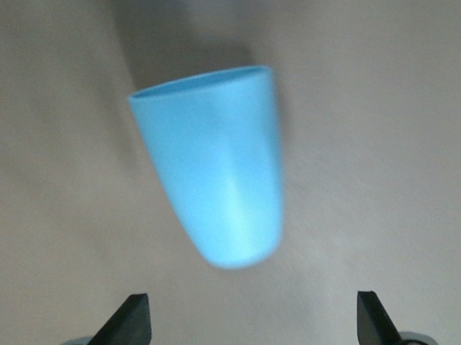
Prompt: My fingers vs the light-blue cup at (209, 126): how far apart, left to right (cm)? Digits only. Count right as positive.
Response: -2.0

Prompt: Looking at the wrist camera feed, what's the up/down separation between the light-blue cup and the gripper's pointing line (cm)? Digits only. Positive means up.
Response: +7.9

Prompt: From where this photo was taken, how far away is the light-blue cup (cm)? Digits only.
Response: 16.1

